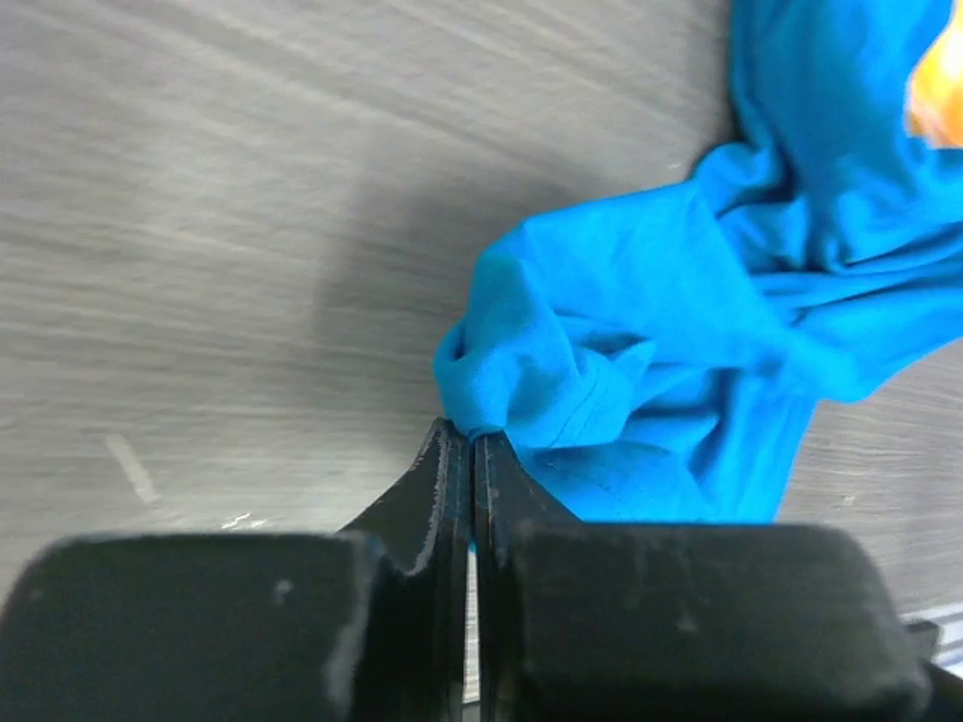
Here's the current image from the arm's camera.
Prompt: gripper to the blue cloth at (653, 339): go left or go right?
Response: Right

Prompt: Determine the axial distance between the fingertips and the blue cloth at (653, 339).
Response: 0.076 m

